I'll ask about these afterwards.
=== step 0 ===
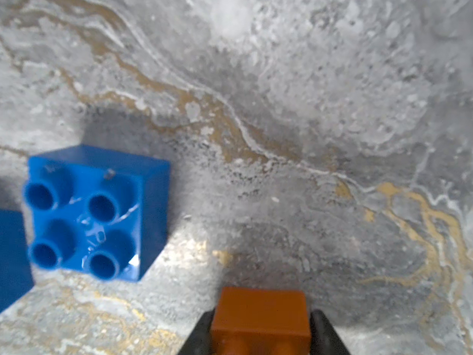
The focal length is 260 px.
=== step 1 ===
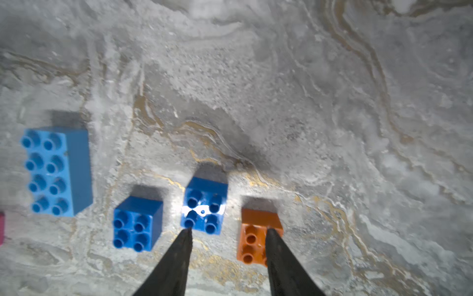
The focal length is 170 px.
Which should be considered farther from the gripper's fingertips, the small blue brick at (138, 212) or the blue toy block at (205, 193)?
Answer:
the small blue brick
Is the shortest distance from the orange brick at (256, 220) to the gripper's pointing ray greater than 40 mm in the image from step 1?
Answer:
no
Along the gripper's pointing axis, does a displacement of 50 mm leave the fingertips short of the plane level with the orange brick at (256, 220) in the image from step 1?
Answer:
no
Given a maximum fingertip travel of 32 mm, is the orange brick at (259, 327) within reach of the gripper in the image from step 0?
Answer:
yes
